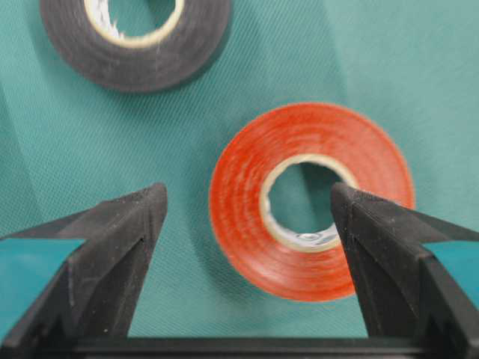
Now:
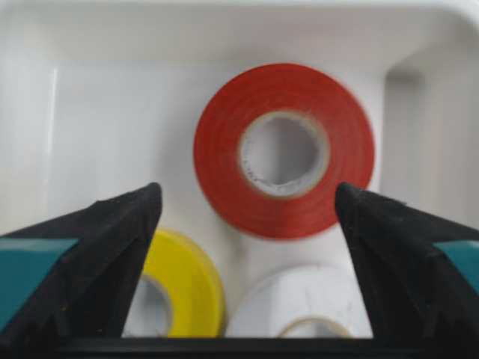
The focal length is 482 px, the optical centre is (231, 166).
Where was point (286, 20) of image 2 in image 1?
out of view
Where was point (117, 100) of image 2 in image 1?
out of view
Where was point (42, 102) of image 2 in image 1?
out of view
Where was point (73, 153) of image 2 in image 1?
out of view
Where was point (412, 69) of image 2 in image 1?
out of view
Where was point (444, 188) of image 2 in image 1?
out of view
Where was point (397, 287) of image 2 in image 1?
on the gripper
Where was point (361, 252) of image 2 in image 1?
on the gripper
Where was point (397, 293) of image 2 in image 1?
on the gripper
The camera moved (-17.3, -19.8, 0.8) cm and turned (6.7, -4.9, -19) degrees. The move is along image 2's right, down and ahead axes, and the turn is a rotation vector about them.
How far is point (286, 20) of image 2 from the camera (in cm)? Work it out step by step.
Same point in image 1: out of view, so can't triangulate
Depth ≈ 20.1 cm
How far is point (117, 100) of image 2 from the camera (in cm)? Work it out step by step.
Same point in image 1: out of view, so can't triangulate
Depth ≈ 23.5 cm
